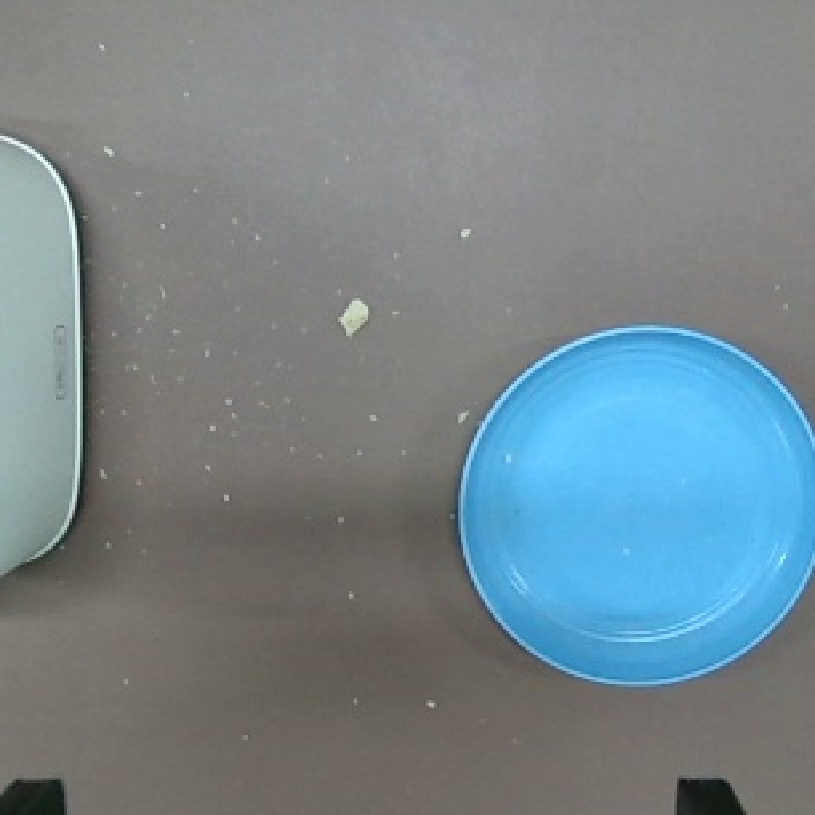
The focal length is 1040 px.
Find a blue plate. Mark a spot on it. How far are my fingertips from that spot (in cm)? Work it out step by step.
Where the fingertips would meet: pixel (375, 801), depth ≈ 16.4 cm
Blue plate: pixel (640, 486), depth ≈ 57.1 cm
Ahead = object depth − fingertip depth = 57.1 − 16.4 = 40.7 cm
Right of the fingertips ≈ 12.1 cm
Down from the fingertips ≈ -2.1 cm
Distance = √(ahead² + right² + down²) = √(40.7² + 12.1² + (-2.1)²) = 42.5 cm
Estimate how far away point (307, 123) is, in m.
0.550
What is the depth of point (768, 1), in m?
0.543
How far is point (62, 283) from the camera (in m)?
0.523
